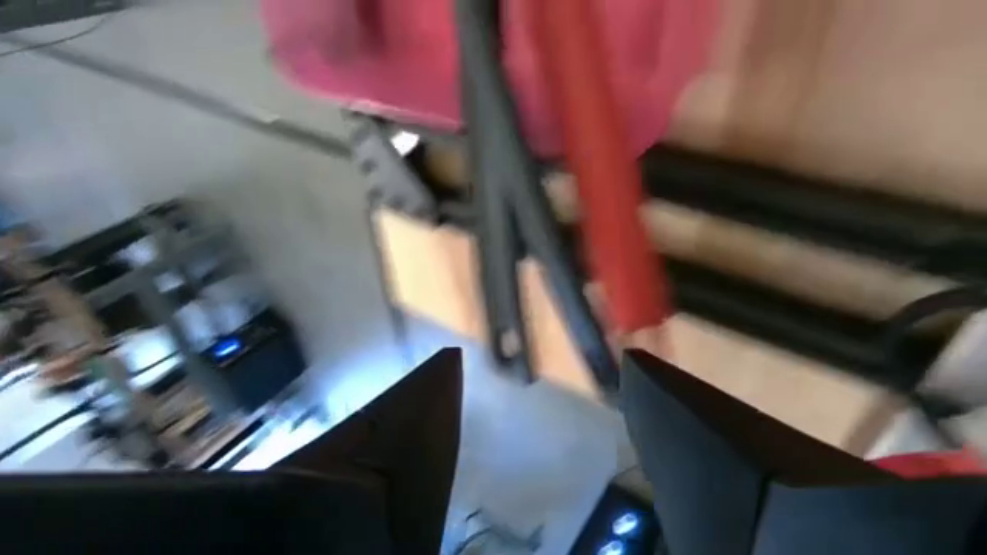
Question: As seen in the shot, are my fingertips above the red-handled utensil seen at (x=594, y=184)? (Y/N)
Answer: N

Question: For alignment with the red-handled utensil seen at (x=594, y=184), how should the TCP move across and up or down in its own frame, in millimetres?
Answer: right by 18mm, up by 32mm

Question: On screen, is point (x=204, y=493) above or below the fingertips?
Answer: below

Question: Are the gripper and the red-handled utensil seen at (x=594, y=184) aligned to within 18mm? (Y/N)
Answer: N

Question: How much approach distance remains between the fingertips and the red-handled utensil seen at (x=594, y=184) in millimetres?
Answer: 52mm

